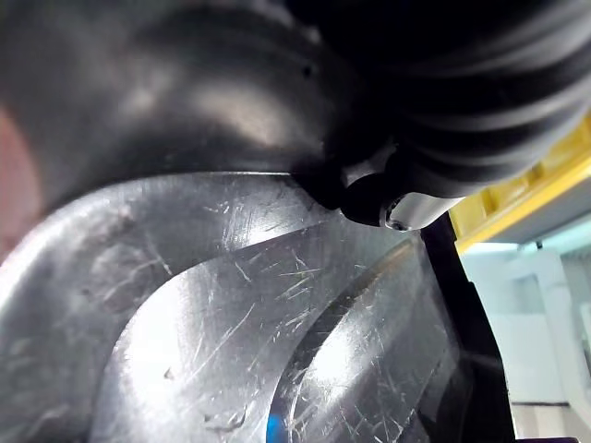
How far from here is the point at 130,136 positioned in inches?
2.35

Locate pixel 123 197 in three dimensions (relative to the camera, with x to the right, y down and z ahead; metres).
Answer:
(-0.041, -0.008, 0.064)

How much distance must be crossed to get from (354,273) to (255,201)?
0.051 meters

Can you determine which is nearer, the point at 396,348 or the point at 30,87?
the point at 30,87

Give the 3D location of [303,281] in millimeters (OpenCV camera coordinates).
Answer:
(0, 17, 94)

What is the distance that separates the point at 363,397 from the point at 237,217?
0.256ft

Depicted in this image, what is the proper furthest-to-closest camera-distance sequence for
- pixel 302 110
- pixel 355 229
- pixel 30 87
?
pixel 355 229
pixel 302 110
pixel 30 87

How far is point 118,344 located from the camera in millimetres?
63

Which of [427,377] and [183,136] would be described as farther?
[427,377]

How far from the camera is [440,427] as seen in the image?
113 mm

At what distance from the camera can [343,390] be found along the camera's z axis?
97 millimetres

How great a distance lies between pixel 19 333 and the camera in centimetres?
5.1

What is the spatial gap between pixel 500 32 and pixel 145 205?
0.072 metres

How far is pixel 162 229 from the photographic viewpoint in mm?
69

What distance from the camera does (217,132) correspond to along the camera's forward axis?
0.067 metres

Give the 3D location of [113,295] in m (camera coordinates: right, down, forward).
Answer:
(-0.043, 0.015, 0.064)

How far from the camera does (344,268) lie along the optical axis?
0.107 metres

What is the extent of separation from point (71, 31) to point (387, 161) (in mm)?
66

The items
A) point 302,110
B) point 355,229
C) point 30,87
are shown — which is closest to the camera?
point 30,87

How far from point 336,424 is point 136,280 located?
0.251 feet

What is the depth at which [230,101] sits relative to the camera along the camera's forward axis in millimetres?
62

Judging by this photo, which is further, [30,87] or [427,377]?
[427,377]

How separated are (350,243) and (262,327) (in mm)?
46
